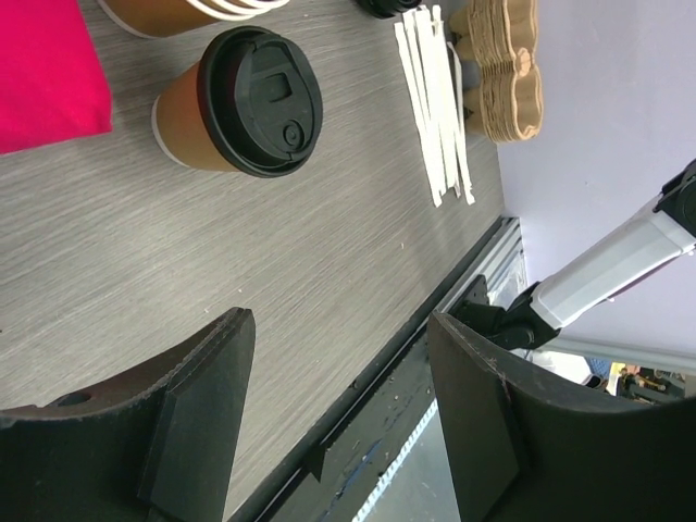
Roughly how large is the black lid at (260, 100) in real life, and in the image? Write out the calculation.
Real size ≈ 8.6 cm
Edges: (236, 28), (285, 174)
Apparent size = √((285 − 236)² + (174 − 28)²) = 154 px
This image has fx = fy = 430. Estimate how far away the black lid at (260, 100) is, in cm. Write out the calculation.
Depth = focal length × real size / apparent size = 430 × 8.6 / 154 = 24.0 cm
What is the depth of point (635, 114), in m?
0.67
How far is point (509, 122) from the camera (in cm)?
60.7
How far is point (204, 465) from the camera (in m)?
0.10
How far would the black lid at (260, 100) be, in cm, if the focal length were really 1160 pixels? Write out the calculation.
Depth = focal length × real size / apparent size = 1160 × 8.6 / 154 = 64.8 cm
